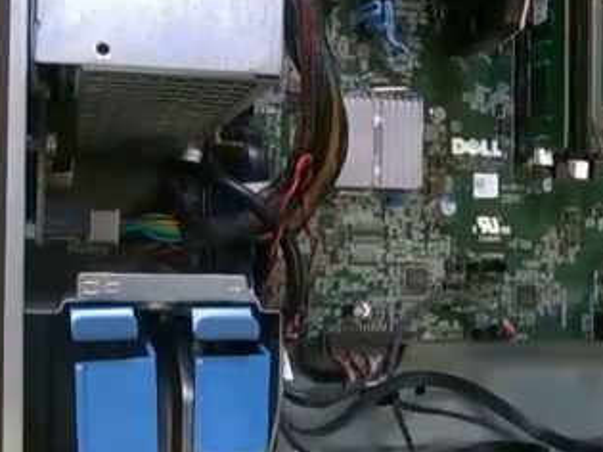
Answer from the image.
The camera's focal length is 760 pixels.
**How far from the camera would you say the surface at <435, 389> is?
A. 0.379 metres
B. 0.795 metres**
A

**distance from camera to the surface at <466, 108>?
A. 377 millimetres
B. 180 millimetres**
A

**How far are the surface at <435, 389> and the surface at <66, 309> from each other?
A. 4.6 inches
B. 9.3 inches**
B

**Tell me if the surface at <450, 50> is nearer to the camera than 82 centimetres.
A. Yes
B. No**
A

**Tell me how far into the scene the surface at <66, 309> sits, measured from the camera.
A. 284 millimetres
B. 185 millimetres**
B

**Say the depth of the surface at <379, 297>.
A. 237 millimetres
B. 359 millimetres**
B

